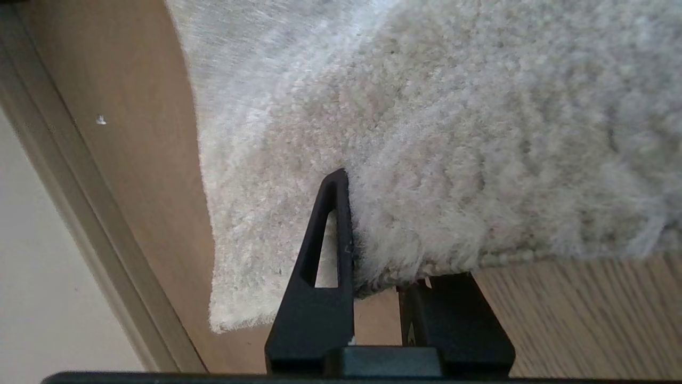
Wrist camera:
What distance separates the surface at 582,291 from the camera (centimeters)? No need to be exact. Roughly 14 centimeters
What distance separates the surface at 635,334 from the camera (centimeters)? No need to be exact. Roughly 13 centimeters
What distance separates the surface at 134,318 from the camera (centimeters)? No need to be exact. Roughly 52 centimeters
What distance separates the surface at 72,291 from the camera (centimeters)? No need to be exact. Roughly 48 centimeters
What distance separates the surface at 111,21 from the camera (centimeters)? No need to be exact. Roughly 36 centimeters
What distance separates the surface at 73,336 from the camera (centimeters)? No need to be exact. Roughly 47 centimeters
